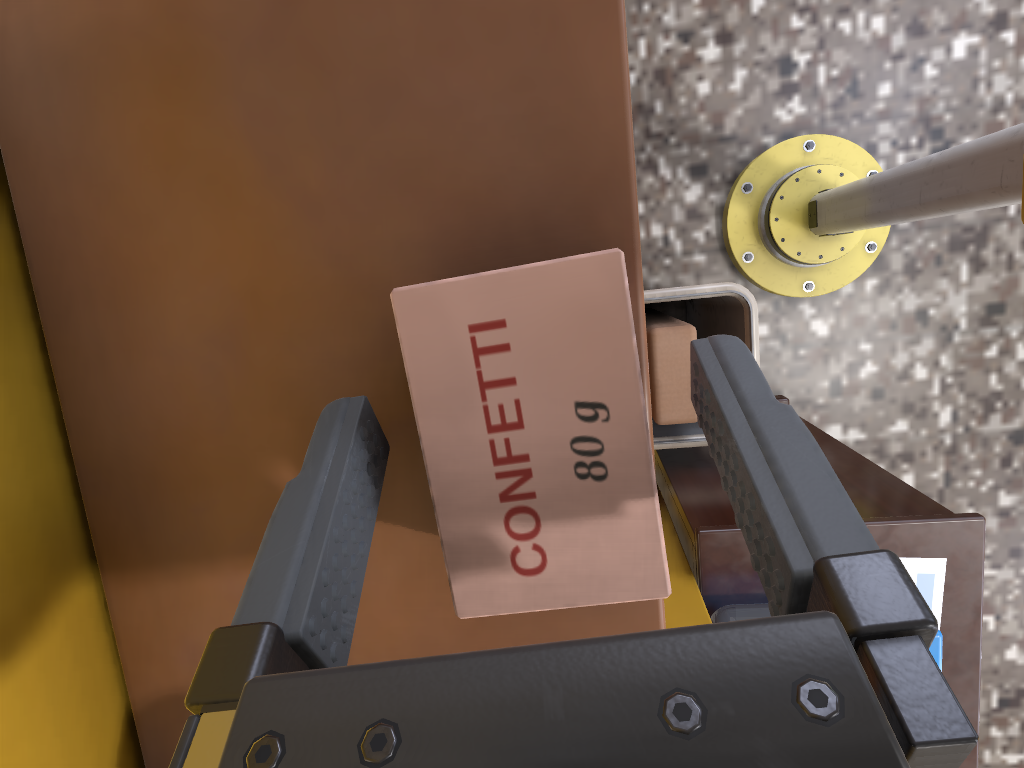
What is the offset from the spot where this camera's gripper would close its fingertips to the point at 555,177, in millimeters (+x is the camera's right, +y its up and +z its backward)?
(6, 51, -10)

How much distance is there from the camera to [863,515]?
0.791m

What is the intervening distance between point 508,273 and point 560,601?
0.067m

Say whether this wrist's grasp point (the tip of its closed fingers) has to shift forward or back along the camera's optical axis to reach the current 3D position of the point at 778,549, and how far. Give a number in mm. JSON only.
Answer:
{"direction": "back", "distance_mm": 47}

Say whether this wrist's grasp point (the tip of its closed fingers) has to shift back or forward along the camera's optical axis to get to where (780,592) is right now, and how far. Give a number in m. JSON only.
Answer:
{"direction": "back", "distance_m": 0.045}

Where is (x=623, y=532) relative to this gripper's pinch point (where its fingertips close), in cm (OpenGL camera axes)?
(1.8, -2.7, 1.3)

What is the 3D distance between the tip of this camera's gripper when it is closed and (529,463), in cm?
1.9

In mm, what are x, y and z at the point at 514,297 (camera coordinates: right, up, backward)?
(0, 16, -111)

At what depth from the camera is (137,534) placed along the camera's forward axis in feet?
0.556

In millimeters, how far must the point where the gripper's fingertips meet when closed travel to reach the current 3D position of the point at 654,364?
842

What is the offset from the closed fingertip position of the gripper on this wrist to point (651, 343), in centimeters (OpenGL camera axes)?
(21.7, 6.7, -80.9)

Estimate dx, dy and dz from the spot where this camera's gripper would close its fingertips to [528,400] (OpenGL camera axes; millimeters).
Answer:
(-1, 0, 16)

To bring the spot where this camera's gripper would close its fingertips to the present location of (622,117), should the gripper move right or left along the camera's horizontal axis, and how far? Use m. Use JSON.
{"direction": "right", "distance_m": 0.021}

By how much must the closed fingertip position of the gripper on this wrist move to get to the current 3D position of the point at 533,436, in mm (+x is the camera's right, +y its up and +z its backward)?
(0, -8, 15)

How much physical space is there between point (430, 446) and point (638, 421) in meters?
0.041

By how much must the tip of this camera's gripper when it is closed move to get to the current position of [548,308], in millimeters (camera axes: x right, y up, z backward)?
(3, 17, 19)

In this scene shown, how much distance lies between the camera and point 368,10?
0.138 metres

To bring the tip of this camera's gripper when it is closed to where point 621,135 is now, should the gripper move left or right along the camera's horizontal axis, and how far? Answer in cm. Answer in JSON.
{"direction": "right", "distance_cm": 2.1}

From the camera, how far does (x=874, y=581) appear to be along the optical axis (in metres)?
0.074

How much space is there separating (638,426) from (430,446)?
0.041 metres
